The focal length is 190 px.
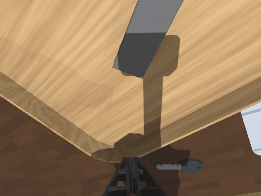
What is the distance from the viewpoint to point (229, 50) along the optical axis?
13.7 cm

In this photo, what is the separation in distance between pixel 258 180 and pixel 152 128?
0.476 ft

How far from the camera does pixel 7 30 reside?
5.46 inches

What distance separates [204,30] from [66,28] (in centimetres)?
9.5

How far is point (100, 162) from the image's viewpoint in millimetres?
239

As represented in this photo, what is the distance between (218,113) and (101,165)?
157mm

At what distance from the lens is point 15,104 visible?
158 mm

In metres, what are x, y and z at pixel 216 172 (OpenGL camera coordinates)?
(0.098, -0.085, -0.228)

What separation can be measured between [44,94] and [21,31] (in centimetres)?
5.9

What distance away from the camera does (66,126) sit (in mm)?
186

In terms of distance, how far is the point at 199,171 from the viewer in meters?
0.226

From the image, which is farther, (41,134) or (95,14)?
(41,134)

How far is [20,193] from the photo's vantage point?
0.320 m

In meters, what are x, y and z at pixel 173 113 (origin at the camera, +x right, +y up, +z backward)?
(0.038, -0.014, -0.176)

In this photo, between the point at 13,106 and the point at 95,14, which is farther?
the point at 13,106

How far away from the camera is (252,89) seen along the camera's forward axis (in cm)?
14.5
